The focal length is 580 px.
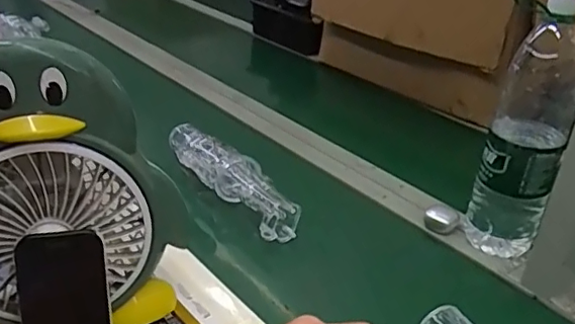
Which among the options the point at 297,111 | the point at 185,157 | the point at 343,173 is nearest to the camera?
the point at 185,157

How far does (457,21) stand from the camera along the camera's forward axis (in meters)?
1.074

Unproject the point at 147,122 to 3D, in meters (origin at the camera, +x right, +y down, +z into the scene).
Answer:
(-0.348, -0.098, 1.435)

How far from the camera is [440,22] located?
1095 mm

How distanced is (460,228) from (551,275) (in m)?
0.142

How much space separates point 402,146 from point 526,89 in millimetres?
593

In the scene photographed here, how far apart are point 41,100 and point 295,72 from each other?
1.115 meters

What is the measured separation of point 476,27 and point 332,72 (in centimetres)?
45.6

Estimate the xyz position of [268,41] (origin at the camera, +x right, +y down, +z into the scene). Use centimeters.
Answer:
(-5.3, -32.5, 159.4)

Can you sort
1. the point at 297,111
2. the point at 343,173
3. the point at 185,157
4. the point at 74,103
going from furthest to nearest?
the point at 297,111, the point at 343,173, the point at 185,157, the point at 74,103

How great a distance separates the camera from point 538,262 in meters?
0.708

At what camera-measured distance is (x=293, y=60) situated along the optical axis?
155.5 centimetres

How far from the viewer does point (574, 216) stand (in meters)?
0.645

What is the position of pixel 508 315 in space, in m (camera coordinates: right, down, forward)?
(0.278, 0.193, 0.737)

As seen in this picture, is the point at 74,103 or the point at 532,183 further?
the point at 532,183

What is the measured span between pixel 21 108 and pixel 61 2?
1532 mm

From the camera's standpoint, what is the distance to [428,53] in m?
1.153

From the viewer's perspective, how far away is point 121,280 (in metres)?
0.577

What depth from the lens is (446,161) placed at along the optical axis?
3.905 feet

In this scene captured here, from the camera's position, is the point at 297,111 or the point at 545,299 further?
the point at 297,111

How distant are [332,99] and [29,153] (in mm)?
1050

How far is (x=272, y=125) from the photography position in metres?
1.138

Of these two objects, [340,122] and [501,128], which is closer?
[501,128]
